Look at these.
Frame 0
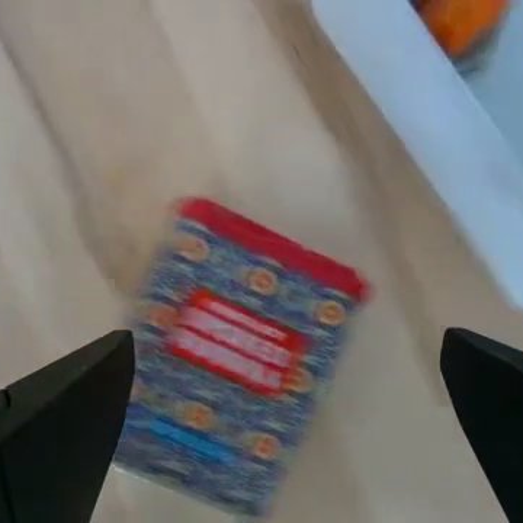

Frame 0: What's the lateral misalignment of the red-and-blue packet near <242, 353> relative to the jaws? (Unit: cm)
Left by 1.2 cm
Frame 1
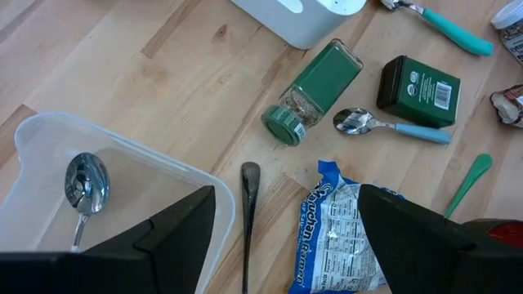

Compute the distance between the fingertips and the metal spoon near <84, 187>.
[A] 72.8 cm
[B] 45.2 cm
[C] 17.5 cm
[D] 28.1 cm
C
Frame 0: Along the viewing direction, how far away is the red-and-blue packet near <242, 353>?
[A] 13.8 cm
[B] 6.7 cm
A
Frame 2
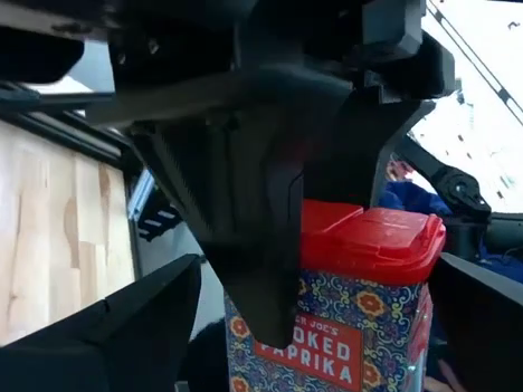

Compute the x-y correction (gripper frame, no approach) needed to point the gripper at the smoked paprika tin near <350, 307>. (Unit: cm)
Right by 0.9 cm, then down by 0.5 cm
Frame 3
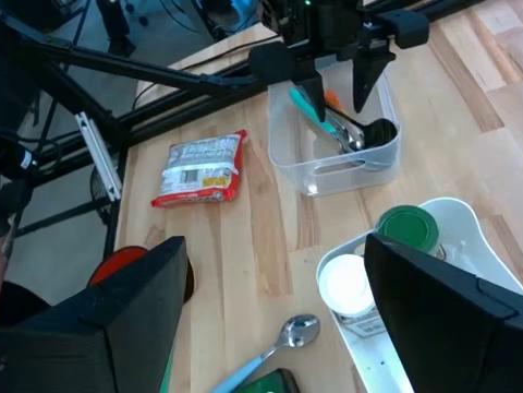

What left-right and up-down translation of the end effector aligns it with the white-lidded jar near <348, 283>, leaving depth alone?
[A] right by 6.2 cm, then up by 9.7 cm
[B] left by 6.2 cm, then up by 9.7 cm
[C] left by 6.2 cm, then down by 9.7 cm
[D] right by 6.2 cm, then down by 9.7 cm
D
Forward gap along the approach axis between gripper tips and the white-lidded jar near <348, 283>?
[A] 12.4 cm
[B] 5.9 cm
A
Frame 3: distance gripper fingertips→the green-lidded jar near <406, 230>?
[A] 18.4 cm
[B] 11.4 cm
A
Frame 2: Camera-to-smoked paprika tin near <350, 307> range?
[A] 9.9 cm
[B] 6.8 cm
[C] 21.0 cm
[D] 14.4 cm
A
